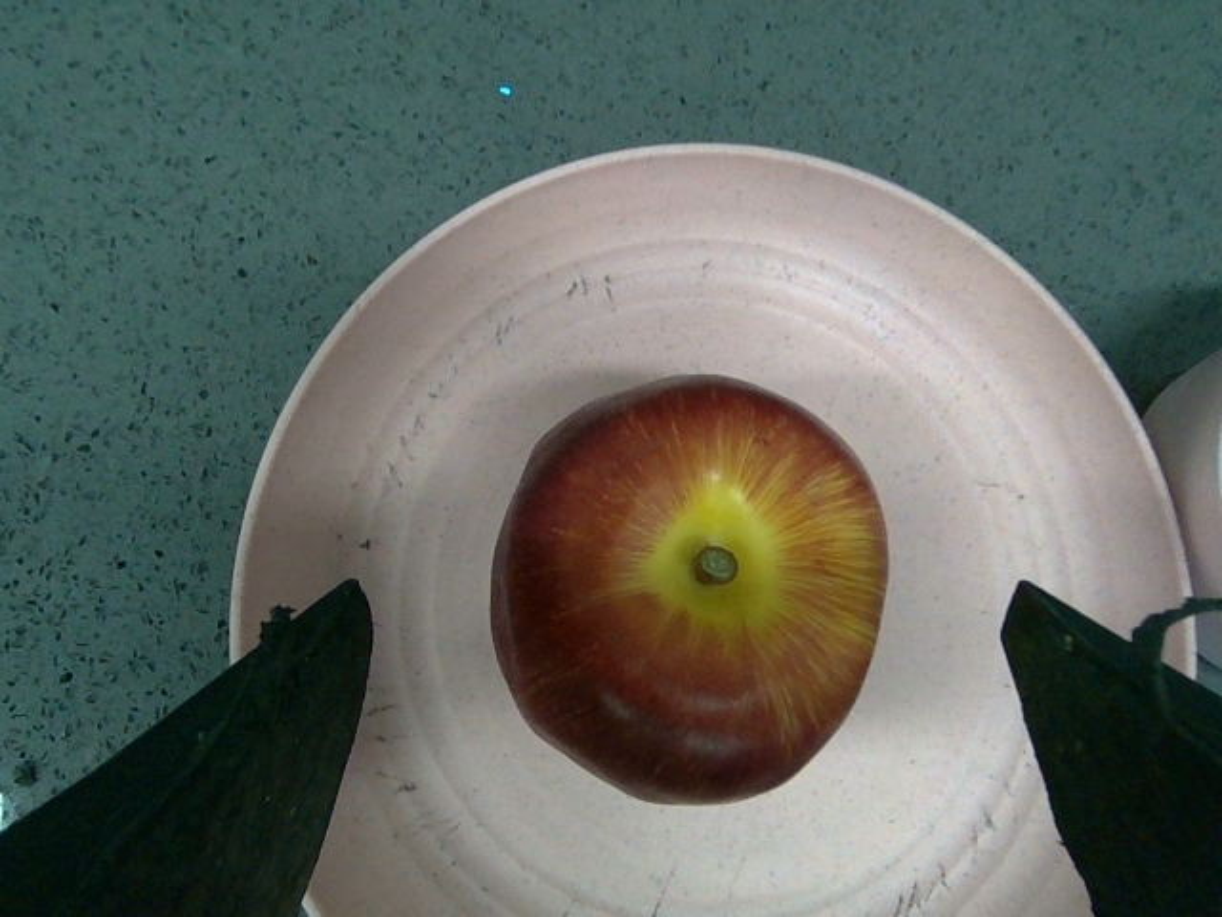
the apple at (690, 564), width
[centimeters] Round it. 7cm
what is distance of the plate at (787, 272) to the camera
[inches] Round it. 8in
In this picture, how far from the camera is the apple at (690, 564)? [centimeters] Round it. 12cm
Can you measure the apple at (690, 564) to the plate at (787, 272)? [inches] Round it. 5in
